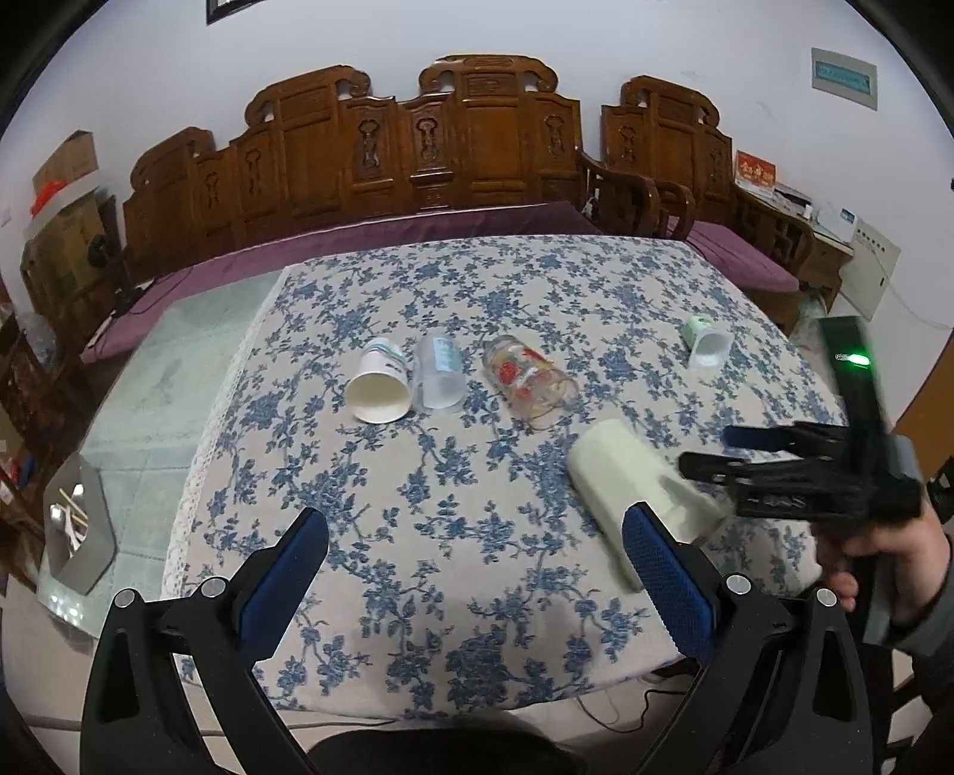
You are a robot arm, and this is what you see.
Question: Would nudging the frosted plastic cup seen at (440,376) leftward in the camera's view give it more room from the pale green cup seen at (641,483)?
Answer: yes

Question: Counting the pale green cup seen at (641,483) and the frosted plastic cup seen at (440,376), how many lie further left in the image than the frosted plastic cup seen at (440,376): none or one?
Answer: none

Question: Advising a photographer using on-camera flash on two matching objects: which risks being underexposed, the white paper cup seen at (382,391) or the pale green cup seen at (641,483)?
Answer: the white paper cup

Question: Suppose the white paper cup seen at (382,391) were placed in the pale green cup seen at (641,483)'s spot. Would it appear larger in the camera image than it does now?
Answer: yes

